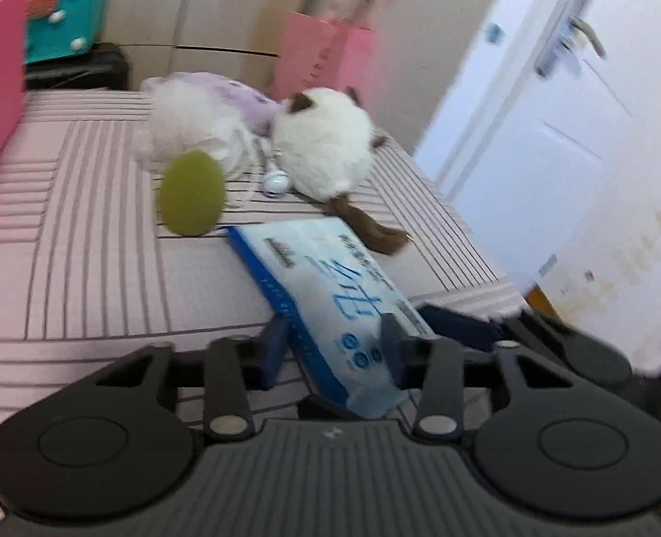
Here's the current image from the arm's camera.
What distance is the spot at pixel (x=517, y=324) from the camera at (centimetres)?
About 17.9 centimetres.
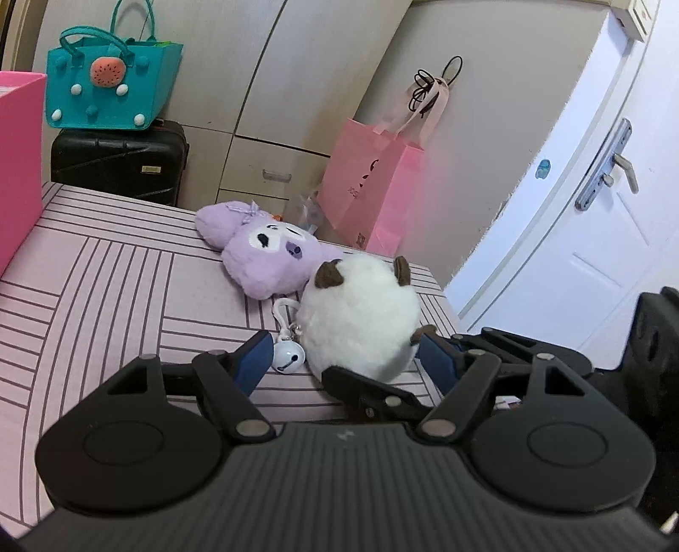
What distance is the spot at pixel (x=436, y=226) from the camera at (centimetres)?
About 59.3 centimetres.
